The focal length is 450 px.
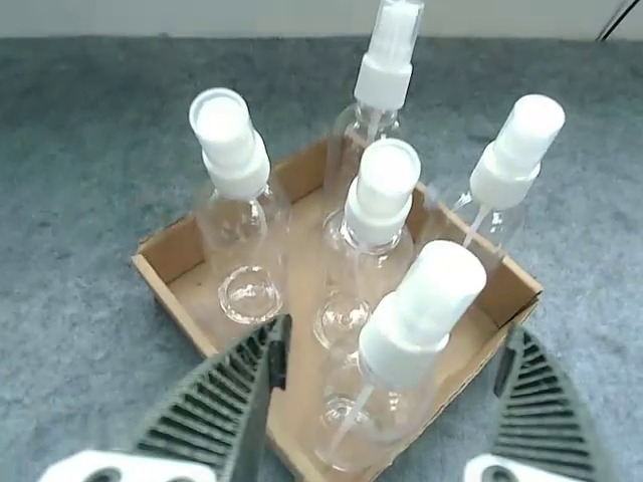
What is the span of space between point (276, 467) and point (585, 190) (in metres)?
0.29

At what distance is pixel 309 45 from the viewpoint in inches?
15.52

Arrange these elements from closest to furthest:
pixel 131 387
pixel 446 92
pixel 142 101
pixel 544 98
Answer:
pixel 544 98
pixel 131 387
pixel 142 101
pixel 446 92

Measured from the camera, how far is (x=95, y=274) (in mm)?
263

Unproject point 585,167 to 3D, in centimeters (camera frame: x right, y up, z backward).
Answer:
(19.4, 5.7, -35.1)

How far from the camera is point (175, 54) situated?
14.58 inches

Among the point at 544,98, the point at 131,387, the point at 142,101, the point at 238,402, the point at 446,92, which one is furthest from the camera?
the point at 446,92

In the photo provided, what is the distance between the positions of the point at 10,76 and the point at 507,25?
16.64 inches

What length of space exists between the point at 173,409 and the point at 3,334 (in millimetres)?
212

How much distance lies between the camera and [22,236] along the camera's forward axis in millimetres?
272

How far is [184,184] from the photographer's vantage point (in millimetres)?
303

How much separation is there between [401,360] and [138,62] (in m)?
0.34

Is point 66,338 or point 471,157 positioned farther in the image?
point 471,157

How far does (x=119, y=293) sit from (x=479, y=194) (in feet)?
0.66

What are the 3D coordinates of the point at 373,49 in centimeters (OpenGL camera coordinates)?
(1.6, 8.0, -18.9)

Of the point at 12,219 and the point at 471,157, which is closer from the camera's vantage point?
the point at 12,219

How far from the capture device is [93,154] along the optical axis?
30.9 cm

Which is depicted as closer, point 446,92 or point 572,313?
point 572,313

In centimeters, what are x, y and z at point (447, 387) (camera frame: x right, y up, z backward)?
(5.6, -7.2, -22.5)

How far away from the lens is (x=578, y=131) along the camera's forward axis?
372 millimetres

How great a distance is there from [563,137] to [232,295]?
0.966ft

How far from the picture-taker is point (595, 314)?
28.3cm

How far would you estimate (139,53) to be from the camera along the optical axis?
1.205ft
